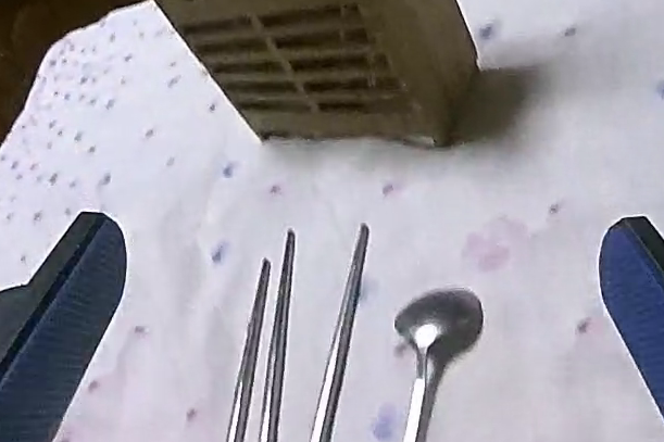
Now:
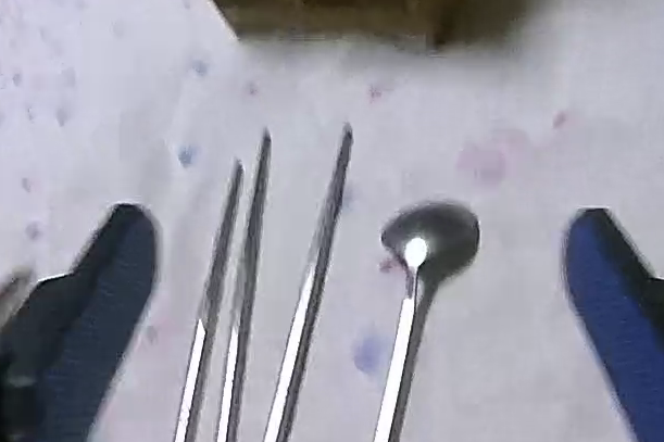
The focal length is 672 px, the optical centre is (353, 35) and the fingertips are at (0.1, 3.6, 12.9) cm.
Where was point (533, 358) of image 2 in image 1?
[529, 429]
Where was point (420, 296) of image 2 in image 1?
[429, 375]
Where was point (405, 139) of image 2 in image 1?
[416, 233]
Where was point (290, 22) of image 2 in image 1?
[308, 127]
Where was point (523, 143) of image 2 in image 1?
[521, 232]
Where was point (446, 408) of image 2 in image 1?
out of view
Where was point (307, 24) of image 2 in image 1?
[323, 129]
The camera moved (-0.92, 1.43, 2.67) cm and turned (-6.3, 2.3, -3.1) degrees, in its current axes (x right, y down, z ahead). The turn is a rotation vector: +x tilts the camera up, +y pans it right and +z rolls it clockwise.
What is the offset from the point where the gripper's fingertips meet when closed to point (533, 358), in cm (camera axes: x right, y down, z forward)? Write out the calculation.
Match in image 1: (529, 429)
Lens distortion: too large to triangulate
Estimated depth ≈ 18.0 cm
Right of the camera ≈ 5.4 cm
Down from the camera ≈ 9.7 cm
From the fingertips = (right, down, depth) - fingertips = (5.4, 9.7, 18.0) - (0.1, 3.6, 12.9) = (5.3, 6.1, 5.1) cm
Would the fingertips close on that exact spot? no
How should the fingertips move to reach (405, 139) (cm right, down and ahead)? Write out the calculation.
Match in image 1: (416, 233)
Lens distortion: small
Corrected for the turn = (416, 233) rotated by (6.3, -2.3, 3.1) degrees = (379, 157)
Disparity in x = 379 - 405 = -26 px
Pixels from centre = 379 - 353 = 26 px
Depth = (focal length × move right - pixels from centre × move ahead) / disparity = (672 × (-0.92) - 26 × 2.67) / (-26) = (-618.24 - 69.42) / (-26) = -687.66 / (-26) = 26.4 cm
Right of the camera = (x - centre x) × depth / focal length = (405 - 353) × 26.4 / 672 = 2.0 cm
Down from the camera = (y - centre y) × depth / focal length = (139 - 35) × 26.4 / 672 = 4.1 cm
From the fingertips = (right, down, depth) - fingertips = (2.0, 4.1, 26.4) - (0.1, 3.6, 12.9) = (1.9, 0.5, 13.5) cm
Would the fingertips close on that exact spot? no
